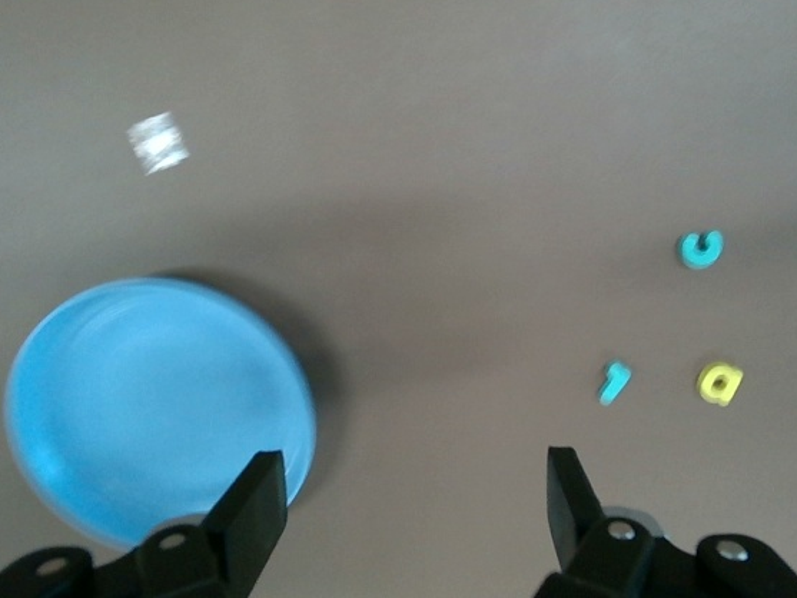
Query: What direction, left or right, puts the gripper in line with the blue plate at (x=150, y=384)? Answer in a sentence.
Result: With respect to the fingers, the blue plate at (x=150, y=384) is located on the left.
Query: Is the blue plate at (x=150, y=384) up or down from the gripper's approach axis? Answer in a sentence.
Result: For pointing at the blue plate at (x=150, y=384), the required vertical shift in the gripper's frame is down.
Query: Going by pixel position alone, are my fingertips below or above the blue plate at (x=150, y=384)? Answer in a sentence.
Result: In the picture, the fingertips are below the blue plate at (x=150, y=384).
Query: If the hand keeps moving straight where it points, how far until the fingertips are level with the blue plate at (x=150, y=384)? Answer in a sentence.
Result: The along-axis distance from the fingertips to the blue plate at (x=150, y=384) works out to 208 millimeters.
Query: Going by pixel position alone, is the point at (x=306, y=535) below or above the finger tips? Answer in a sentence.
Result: The point at (x=306, y=535) appears below the finger tips in the photo.
